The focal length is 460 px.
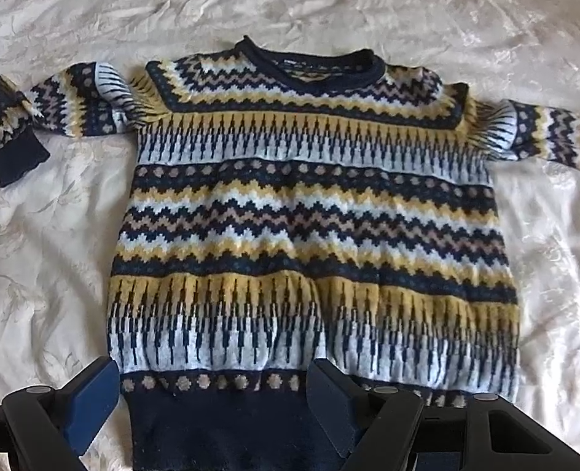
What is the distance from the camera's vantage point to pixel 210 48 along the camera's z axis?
600mm

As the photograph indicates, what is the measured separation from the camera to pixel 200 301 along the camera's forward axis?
360mm

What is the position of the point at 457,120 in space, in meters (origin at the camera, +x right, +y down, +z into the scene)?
(0.205, -0.139, 0.515)

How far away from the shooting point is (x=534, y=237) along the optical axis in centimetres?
43.6

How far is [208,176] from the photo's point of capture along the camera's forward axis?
1.472 feet

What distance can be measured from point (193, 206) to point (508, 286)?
0.308 meters

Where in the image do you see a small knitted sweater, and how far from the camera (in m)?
(311, 234), 0.411 m

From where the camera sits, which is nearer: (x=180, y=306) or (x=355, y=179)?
(x=180, y=306)

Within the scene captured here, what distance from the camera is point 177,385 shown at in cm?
31.8

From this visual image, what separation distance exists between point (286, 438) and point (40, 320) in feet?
0.751

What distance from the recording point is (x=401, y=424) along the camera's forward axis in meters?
0.085

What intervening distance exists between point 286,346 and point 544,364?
0.778 ft

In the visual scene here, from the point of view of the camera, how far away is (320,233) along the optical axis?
0.410m

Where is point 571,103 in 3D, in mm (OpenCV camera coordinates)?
(444, -207, 592)

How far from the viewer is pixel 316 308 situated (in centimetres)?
36.2

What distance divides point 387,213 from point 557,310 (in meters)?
0.196

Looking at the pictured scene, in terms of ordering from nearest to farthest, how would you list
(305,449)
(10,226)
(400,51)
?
(305,449)
(10,226)
(400,51)

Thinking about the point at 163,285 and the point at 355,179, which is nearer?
the point at 163,285
